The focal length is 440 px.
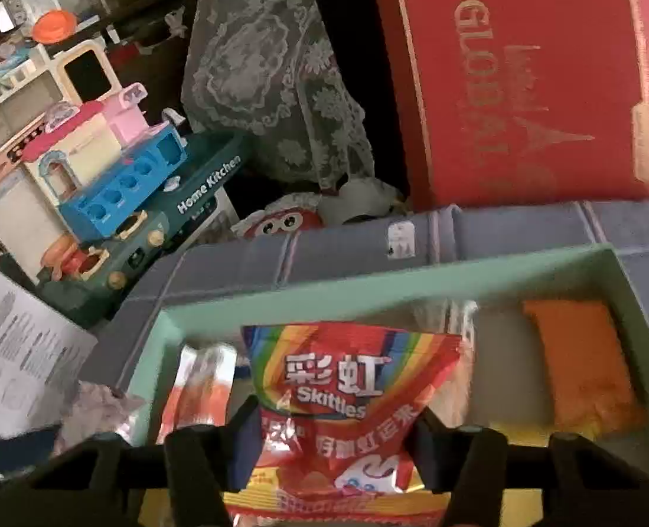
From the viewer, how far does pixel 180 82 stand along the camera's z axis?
107.7 centimetres

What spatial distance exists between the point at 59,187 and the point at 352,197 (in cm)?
58.2

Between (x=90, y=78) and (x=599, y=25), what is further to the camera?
(x=90, y=78)

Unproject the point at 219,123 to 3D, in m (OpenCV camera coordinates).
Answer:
(-0.253, -0.342, 1.011)

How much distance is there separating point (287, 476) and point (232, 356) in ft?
0.745

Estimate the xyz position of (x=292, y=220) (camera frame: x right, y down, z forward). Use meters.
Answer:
(-0.057, -0.076, 0.774)

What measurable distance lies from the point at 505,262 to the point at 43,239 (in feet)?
2.869

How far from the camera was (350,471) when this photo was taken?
0.401 feet

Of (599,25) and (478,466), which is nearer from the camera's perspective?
(478,466)

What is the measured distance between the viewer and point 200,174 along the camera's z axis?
85.2 centimetres

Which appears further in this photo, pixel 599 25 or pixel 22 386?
pixel 22 386

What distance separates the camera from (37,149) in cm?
66.9

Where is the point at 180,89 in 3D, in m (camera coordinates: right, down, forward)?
(-0.388, -0.477, 1.088)

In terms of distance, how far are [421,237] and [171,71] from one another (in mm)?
942

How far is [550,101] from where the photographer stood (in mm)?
419

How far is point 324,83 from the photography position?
2.587ft

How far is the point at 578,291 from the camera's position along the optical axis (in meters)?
0.296

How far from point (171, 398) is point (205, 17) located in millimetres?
1027

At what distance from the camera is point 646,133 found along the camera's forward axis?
0.379 meters

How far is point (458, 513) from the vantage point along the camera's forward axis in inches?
2.24

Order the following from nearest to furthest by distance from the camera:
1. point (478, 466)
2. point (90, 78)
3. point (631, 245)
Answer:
point (478, 466) < point (631, 245) < point (90, 78)

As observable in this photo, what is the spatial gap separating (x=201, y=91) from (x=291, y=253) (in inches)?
28.08

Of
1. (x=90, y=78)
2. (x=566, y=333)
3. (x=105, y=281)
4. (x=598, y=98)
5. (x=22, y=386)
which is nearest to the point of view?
(x=566, y=333)
